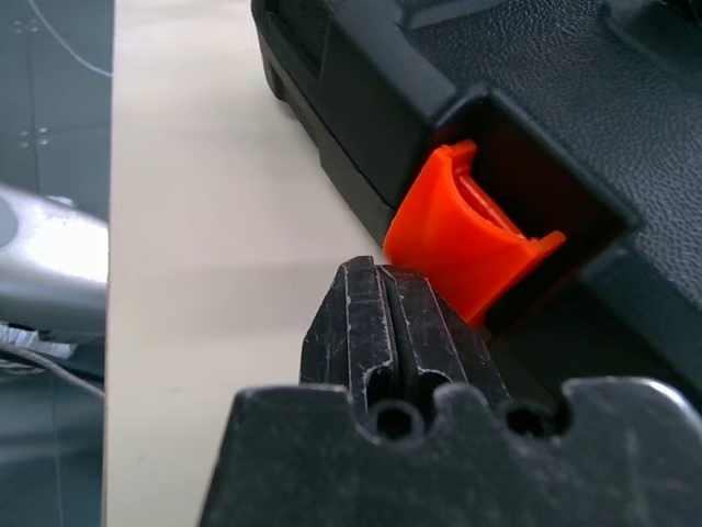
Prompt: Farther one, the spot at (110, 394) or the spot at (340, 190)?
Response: The spot at (340, 190).

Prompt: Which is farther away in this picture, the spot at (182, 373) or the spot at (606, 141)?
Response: The spot at (182, 373).

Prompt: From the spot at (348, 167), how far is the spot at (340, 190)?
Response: About 2.4 centimeters.

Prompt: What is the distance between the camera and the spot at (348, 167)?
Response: About 11.2 centimeters.

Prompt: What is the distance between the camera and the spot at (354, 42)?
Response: About 9.7 centimeters.

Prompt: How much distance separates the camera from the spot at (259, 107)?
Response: About 16.6 centimeters.

